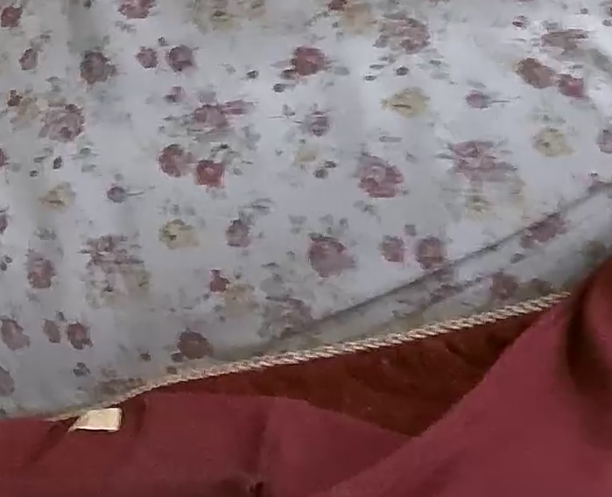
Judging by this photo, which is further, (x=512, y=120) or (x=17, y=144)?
(x=17, y=144)

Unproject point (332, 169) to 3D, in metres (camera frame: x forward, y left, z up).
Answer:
(0.358, -0.017, 0.053)

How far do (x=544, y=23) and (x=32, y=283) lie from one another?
43.1 cm

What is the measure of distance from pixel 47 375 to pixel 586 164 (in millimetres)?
431

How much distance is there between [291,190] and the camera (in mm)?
360

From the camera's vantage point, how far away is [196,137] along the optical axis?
1.232ft

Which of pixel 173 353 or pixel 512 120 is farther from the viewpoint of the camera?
pixel 173 353

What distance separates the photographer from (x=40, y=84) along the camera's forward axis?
1.259ft

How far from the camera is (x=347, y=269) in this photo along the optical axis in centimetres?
35.5

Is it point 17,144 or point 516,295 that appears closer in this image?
point 516,295

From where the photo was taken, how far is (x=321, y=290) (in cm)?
35.9

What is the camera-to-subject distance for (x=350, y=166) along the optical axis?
0.356 metres

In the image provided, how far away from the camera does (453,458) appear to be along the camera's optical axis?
0.224 meters

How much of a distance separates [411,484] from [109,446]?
0.704 ft

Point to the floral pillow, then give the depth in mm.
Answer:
(264, 96), 376 mm

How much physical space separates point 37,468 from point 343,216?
27.2 cm

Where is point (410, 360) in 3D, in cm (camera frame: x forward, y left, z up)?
(34.0, -6.8, -7.2)

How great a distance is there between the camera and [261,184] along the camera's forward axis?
0.363 m
